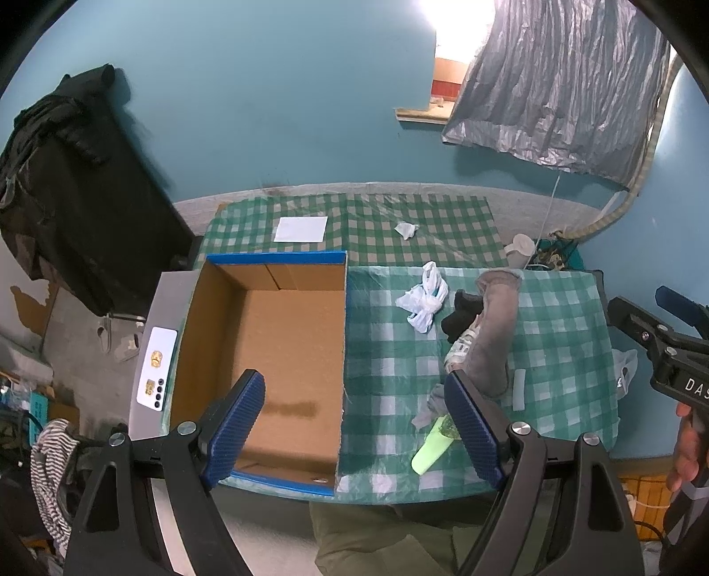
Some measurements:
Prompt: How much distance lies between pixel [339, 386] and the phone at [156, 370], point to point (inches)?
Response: ~13.7 inches

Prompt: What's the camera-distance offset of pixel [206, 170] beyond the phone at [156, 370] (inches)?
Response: Close to 19.1 inches.

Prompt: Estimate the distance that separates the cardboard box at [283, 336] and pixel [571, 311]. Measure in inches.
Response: My estimate is 21.8 inches.

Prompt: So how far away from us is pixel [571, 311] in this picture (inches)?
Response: Roughly 16.4 inches from the viewpoint.

